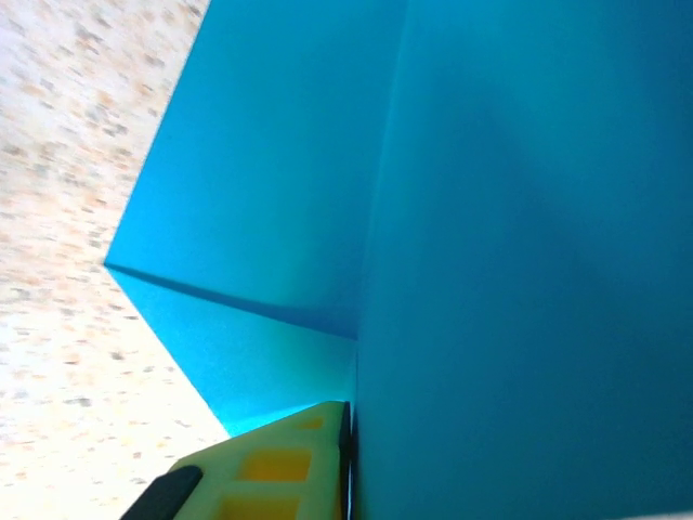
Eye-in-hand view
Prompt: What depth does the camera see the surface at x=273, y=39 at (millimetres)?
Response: 118

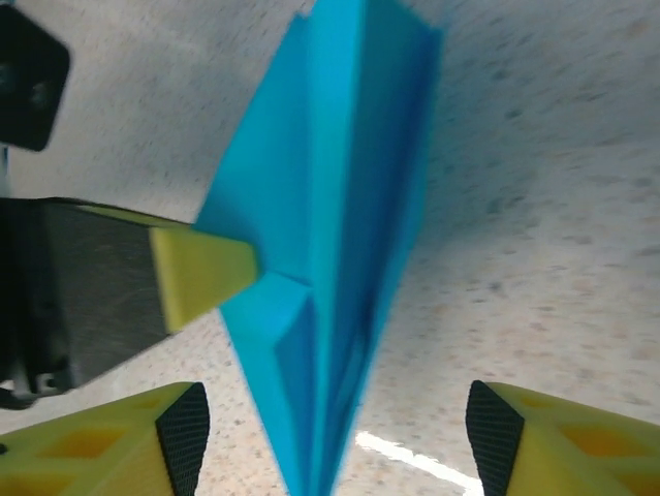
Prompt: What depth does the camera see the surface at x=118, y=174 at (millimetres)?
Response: 370

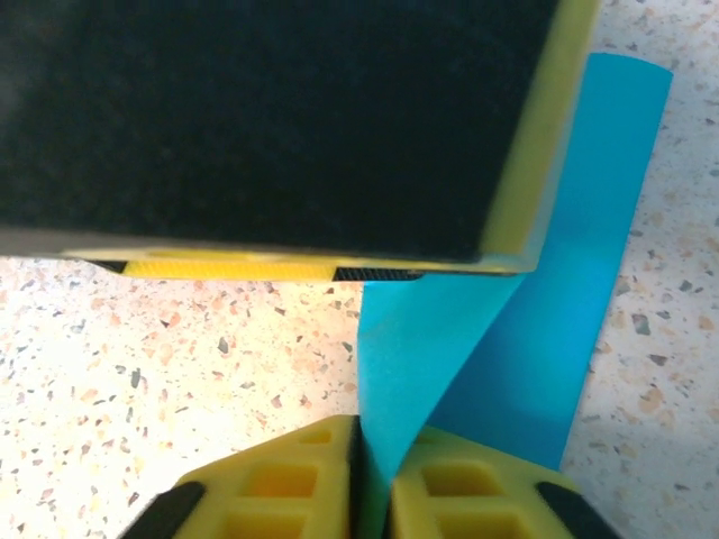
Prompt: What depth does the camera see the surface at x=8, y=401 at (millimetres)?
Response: 125

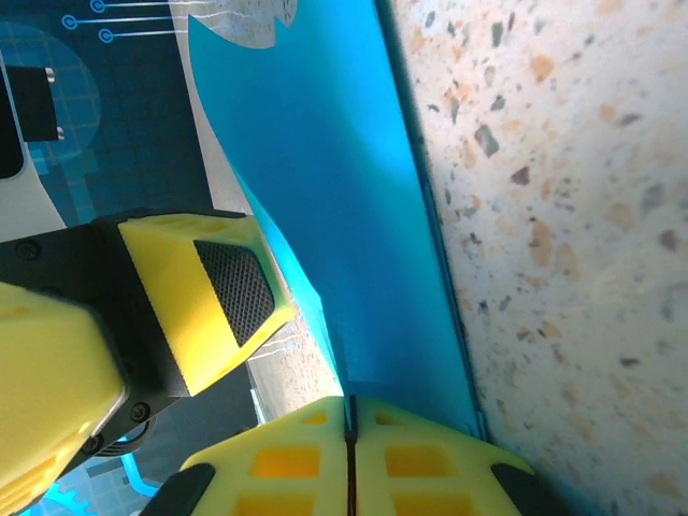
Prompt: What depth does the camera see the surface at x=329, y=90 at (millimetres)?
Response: 87

